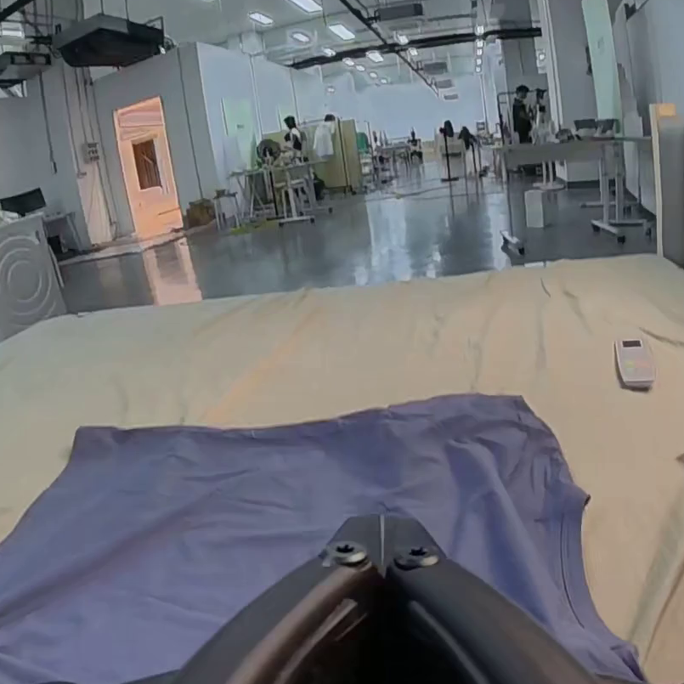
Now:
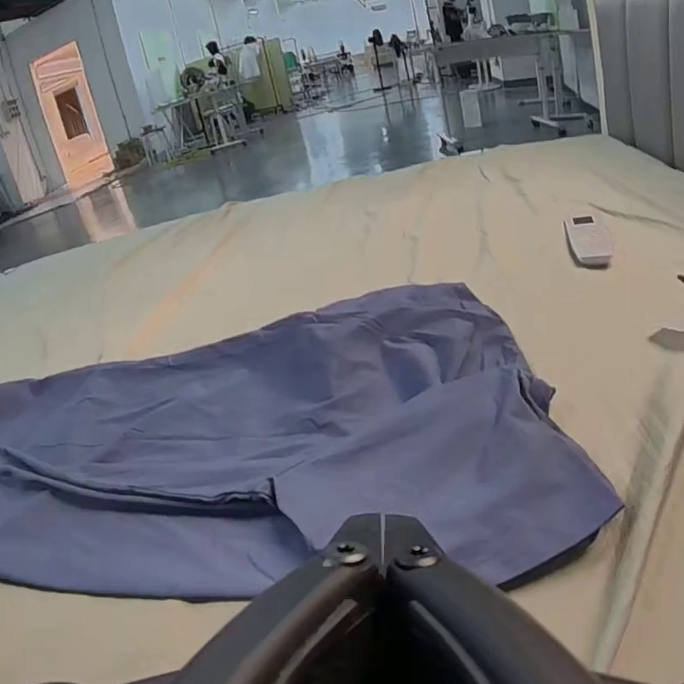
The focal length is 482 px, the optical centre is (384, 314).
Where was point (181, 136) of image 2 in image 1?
[251, 204]
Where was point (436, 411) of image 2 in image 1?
[490, 507]
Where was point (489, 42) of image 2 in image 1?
[556, 147]
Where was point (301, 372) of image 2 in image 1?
[375, 461]
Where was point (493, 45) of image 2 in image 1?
[559, 149]
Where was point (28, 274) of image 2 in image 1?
[104, 320]
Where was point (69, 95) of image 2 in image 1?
[146, 147]
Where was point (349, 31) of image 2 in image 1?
[421, 118]
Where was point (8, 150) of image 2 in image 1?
[82, 191]
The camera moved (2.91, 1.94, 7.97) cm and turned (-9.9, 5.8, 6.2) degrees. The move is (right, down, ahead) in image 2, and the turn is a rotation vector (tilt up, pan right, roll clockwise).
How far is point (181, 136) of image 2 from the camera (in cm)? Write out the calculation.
In image 1: (251, 204)
Lens distortion: too large to triangulate
Estimated depth: about 578.2 cm
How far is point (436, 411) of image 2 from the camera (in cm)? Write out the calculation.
In image 1: (490, 507)
Lens distortion: too large to triangulate
Estimated depth: about 37.2 cm
